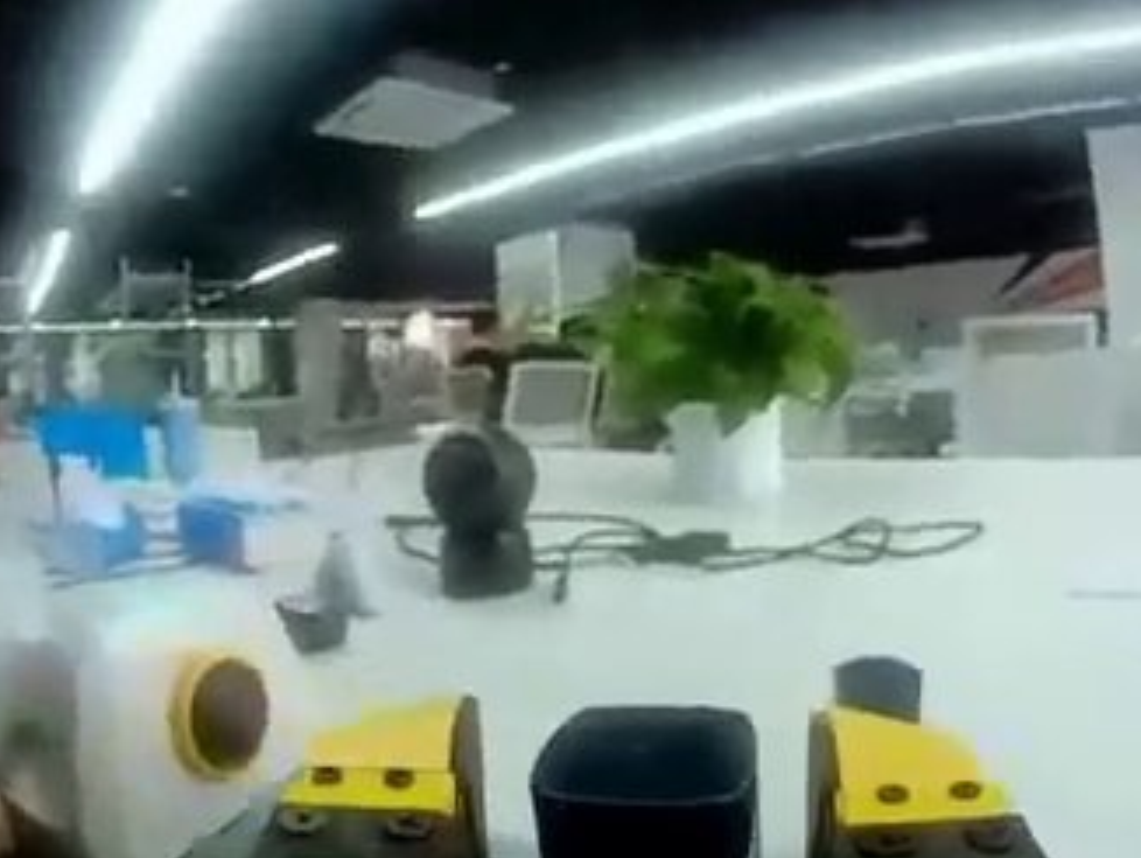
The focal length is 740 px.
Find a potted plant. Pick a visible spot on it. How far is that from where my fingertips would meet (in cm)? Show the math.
Where the fingertips would meet: pixel (738, 657), depth ≈ 12.8 cm
Potted plant: pixel (705, 348), depth ≈ 85.9 cm
Ahead = object depth − fingertip depth = 85.9 − 12.8 = 73.1 cm
Right of the fingertips ≈ 2.2 cm
Down from the fingertips ≈ -6.3 cm
Total distance = √(ahead² + right² + down²) = √(73.1² + 2.2² + (-6.3)²) = 73.4 cm
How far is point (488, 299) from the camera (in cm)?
541.0
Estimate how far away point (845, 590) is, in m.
0.535
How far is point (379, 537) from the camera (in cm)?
74.8
